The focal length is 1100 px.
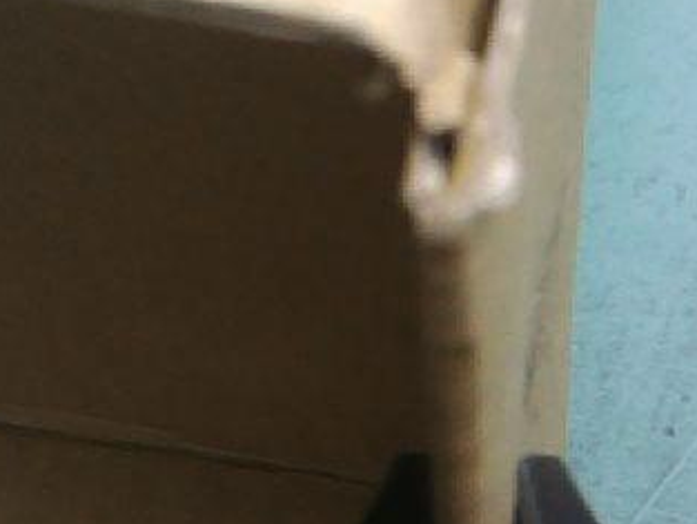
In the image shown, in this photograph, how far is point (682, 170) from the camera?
0.293 metres

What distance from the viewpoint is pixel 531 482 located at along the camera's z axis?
0.109 meters

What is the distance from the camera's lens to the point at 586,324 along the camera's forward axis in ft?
0.883

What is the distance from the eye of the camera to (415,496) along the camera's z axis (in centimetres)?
10.7

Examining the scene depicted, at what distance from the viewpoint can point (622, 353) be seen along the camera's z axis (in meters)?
0.263

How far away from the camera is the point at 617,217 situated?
0.940 ft

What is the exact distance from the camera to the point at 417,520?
102mm

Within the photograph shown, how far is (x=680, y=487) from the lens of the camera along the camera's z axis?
0.794ft
